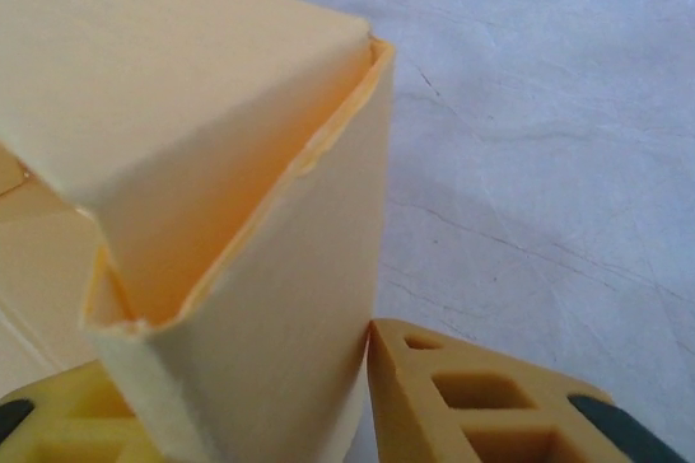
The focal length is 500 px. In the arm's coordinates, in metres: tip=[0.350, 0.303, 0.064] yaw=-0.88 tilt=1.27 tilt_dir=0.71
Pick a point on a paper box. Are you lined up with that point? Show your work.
Paper box: at (159, 122)
Where the gripper would land, going straight down: (298, 348)
Error right in the image ≈ -0.011 m
Error up in the image ≈ -0.004 m
Image right, in the arm's axes = (cos(yaw), sin(yaw)) = (cos(-0.88), sin(-0.88)) = (0.637, -0.771)
Image up, in the arm's axes = (-sin(yaw), cos(yaw)) = (0.771, 0.637)
Move = error right · image right + error up · image up = -0.011 · (0.637, -0.771) + (-0.004) · (0.771, 0.637) = (-0.010, 0.006) m
New position = tip + move = (0.350, 0.303) + (-0.010, 0.006) = (0.340, 0.309) m
Distance to move = √((-0.010)² + 0.006²) = 0.012 m
Lined up (within 0.02 m)? 0.012 < 0.02, so yes
